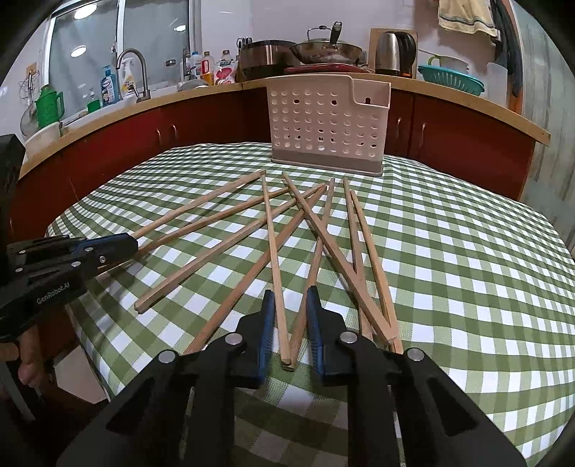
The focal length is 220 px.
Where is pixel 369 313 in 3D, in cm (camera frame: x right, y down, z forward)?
(4.7, 4.2, 11.8)

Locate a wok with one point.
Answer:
(325, 49)

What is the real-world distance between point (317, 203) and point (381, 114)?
6.26 inches

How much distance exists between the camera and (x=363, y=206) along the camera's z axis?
0.230 m

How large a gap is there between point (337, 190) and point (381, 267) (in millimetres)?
138

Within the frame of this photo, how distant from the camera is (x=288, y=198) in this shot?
250 mm

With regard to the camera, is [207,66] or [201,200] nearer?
[201,200]

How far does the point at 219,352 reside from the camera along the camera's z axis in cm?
7.2

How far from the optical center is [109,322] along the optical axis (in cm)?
11.8

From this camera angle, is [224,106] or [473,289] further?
[224,106]

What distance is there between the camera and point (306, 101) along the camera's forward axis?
26.6 cm

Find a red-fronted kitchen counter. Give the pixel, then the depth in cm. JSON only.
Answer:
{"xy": [449, 144], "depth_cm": 42.7}

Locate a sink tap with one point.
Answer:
(144, 75)

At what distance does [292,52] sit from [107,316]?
1.124 m

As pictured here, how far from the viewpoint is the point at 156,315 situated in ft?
0.421

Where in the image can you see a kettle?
(394, 52)

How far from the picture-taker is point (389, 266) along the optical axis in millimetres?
158

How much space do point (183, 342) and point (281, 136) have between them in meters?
0.313

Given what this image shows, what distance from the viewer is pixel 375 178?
11.54 inches

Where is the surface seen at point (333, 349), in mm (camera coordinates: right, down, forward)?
(17, 41, 76)
